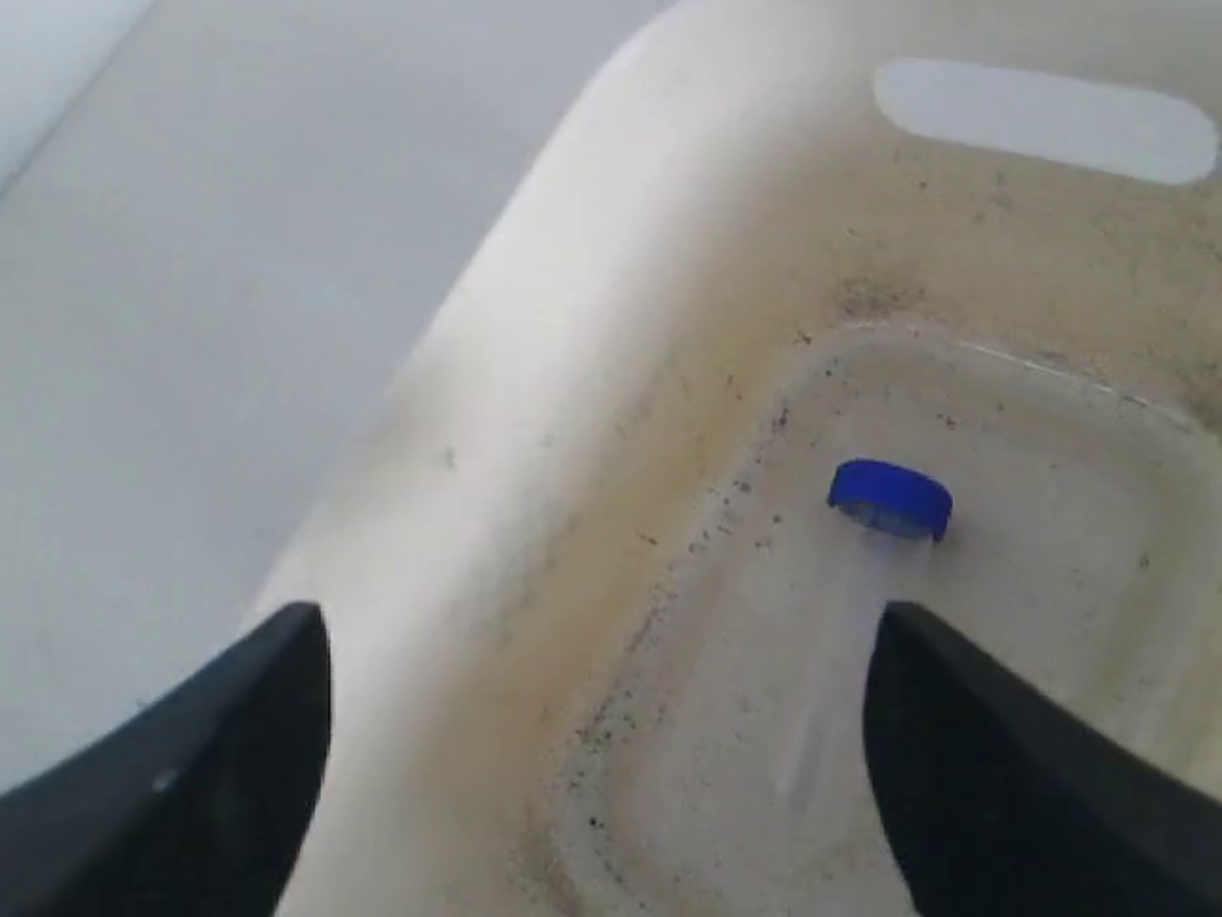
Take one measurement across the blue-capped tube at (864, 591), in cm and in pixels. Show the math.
Actual size ≈ 10.7 cm
Opposite edges: (800, 815), (900, 466)
Size in pixels = √((900 − 800)² + (815 − 466)²) = 363 px
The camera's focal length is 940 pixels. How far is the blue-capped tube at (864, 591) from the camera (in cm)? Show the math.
Depth = focal length × actual size / size in pixels = 940 × 10.7 / 363 = 27.7 cm
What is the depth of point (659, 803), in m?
0.292
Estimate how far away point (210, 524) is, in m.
0.429
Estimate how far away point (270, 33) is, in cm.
57.7
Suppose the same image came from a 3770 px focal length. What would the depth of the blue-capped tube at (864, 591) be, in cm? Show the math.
Depth = focal length × actual size / size in pixels = 3770 × 10.7 / 363 = 111.1 cm
